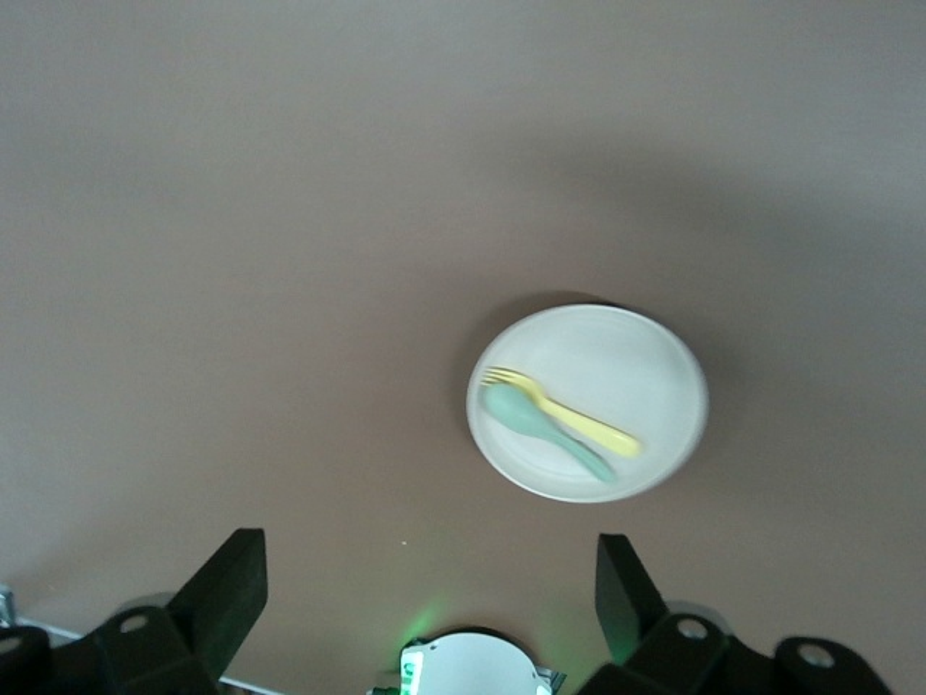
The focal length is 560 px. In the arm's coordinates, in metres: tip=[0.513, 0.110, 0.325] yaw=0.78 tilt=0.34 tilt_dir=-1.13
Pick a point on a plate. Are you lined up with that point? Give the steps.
Plate: pixel (602, 361)
Spot straight below the gripper: (500, 269)
Error right in the picture ≈ 0.089 m
Error up in the picture ≈ -0.081 m
Picture right, in the arm's axes = (cos(yaw), sin(yaw)) = (cos(0.78), sin(0.78)) = (0.711, 0.703)
Picture up, in the arm's axes = (-sin(yaw), cos(yaw)) = (-0.703, 0.711)
Move = error right × picture right + error up × picture up = 0.089 × (0.711, 0.703) + (-0.081) × (-0.703, 0.711) = (0.120, 0.005) m
Goal = tip + move = (0.513, 0.110) + (0.120, 0.005) = (0.633, 0.115) m
Distance to move = √(0.120² + 0.005²) = 0.120 m
Lined up (within 0.02 m)? 0.120 ≥ 0.02, so no
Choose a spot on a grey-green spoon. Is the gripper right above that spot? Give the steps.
Grey-green spoon: pixel (507, 401)
Spot straight below the gripper: (500, 269)
Error right in the picture ≈ 0.007 m
Error up in the picture ≈ -0.117 m
Picture right, in the arm's axes = (cos(yaw), sin(yaw)) = (cos(0.78), sin(0.78)) = (0.711, 0.703)
Picture up, in the arm's axes = (-sin(yaw), cos(yaw)) = (-0.703, 0.711)
Move = error right × picture right + error up × picture up = 0.007 × (0.711, 0.703) + (-0.117) × (-0.703, 0.711) = (0.087, -0.078) m
Goal = tip + move = (0.513, 0.110) + (0.087, -0.078) = (0.600, 0.032) m
Distance to move = √(0.087² + (-0.078)²) = 0.117 m
Lined up (within 0.02 m)? 0.117 ≥ 0.02, so no
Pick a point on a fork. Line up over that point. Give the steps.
Fork: pixel (612, 437)
Spot straight below the gripper: (500, 269)
Error right in the picture ≈ 0.104 m
Error up in the picture ≈ -0.158 m
Picture right, in the arm's axes = (cos(yaw), sin(yaw)) = (cos(0.78), sin(0.78)) = (0.711, 0.703)
Picture up, in the arm's axes = (-sin(yaw), cos(yaw)) = (-0.703, 0.711)
Move = error right × picture right + error up × picture up = 0.104 × (0.711, 0.703) + (-0.158) × (-0.703, 0.711) = (0.185, -0.039) m
Goal = tip + move = (0.513, 0.110) + (0.185, -0.039) = (0.698, 0.071) m
Distance to move = √(0.185² + (-0.039)²) = 0.189 m
Lined up to begin with (within 0.02 m)? 0.189 ≥ 0.02, so no
